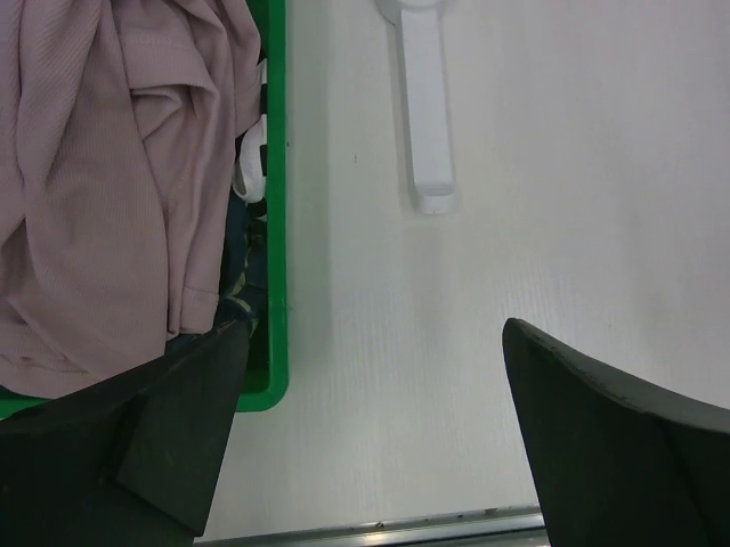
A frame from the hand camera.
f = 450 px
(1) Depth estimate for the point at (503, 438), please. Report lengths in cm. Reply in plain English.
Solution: Looks like 33.4cm.
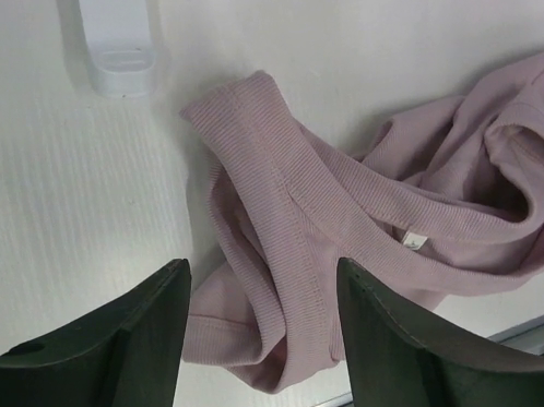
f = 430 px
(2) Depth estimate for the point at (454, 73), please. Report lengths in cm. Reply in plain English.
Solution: Looks like 29.1cm.
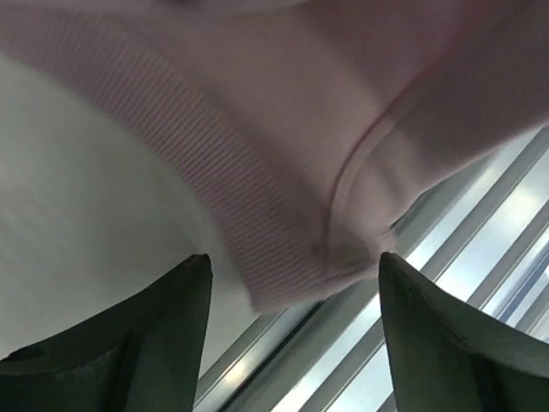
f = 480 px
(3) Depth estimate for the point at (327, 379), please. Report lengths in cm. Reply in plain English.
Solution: Looks like 17.9cm.
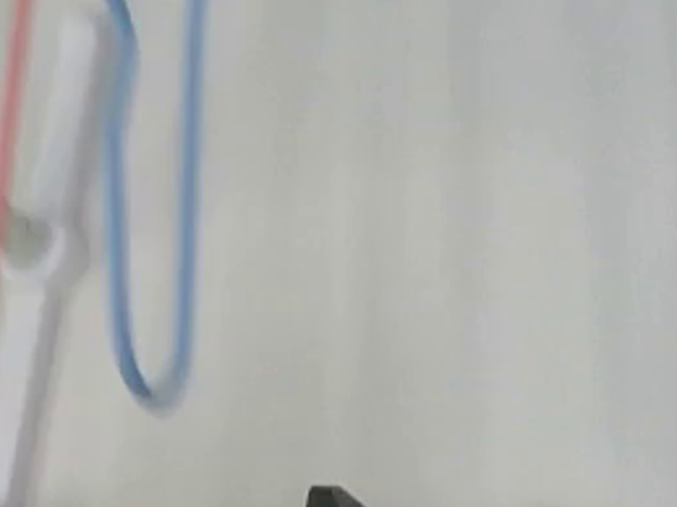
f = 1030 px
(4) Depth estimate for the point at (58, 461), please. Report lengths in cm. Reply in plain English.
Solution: Looks like 60.0cm.
